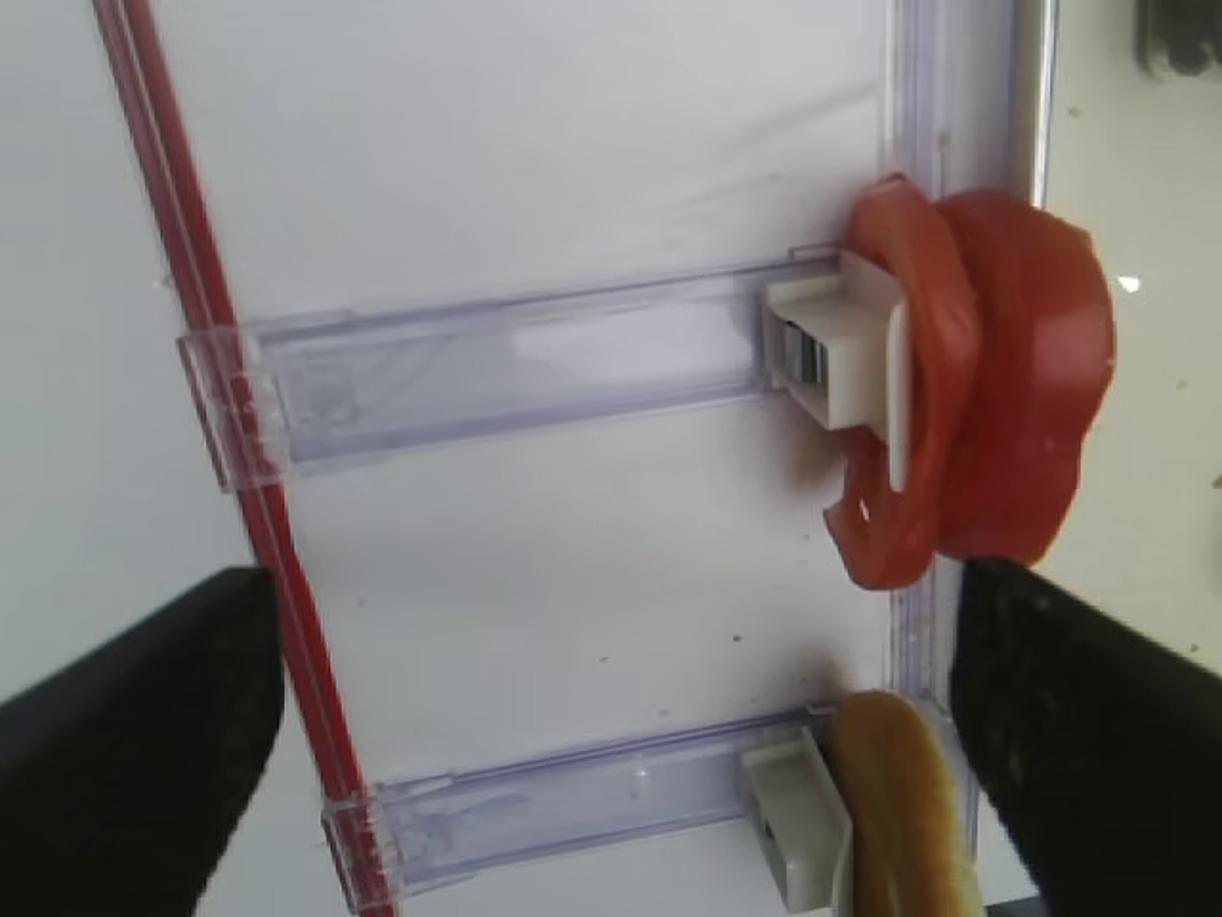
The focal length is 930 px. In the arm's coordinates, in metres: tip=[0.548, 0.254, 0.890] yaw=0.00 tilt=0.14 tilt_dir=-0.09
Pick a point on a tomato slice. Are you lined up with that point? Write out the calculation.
Tomato slice: at (1033, 268)
Where the gripper would land: (546, 352)
Gap right in the picture ≈ 0.087 m
Gap up in the picture ≈ 0.030 m
Picture right, in the arm's axes = (cos(yaw), sin(yaw)) = (cos(0.00), sin(0.00)) = (1.000, 0.000)
Picture up, in the arm's axes = (-sin(yaw), cos(yaw)) = (0.000, 1.000)
Move = gap right * picture right + gap up * picture up = 0.087 * (1.000, 0.000) + 0.030 * (0.000, 1.000) = (0.087, 0.030) m
New position = tip + move = (0.548, 0.254) + (0.087, 0.030) = (0.635, 0.284) m
Distance to move = sqrt(0.087^2 + 0.030^2) = 0.092 m
Lined up (within 0.02 m)? 0.092 >= 0.02, so no
